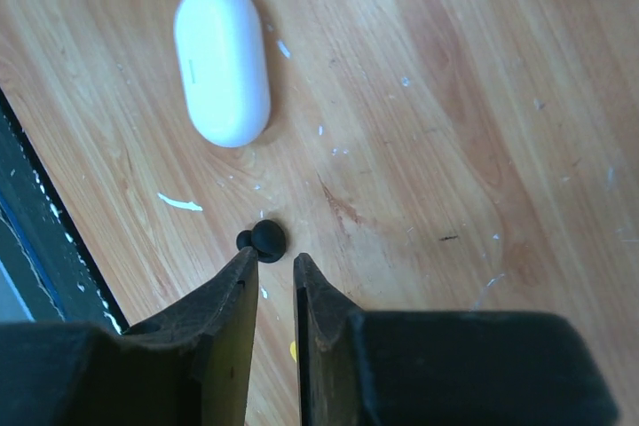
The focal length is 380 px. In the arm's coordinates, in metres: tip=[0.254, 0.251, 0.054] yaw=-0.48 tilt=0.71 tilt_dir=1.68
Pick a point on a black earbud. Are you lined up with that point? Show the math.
Black earbud: at (266, 237)
Going straight down, the gripper lands at: (314, 225)
Gap right in the picture ≈ -0.023 m
Gap up in the picture ≈ -0.006 m
Picture right, in the arm's axes = (cos(yaw), sin(yaw)) = (cos(-0.48), sin(-0.48)) = (0.887, -0.462)
Picture up, in the arm's axes = (-sin(yaw), cos(yaw)) = (0.462, 0.887)
Move = gap right × picture right + gap up × picture up = -0.023 × (0.887, -0.462) + (-0.006) × (0.462, 0.887) = (-0.023, 0.005) m
New position = tip + move = (0.254, 0.251) + (-0.023, 0.005) = (0.231, 0.256) m
Length of the move = √((-0.023)² + 0.005²) = 0.024 m
Lined up (within 0.02 m)? 0.024 ≥ 0.02, so no
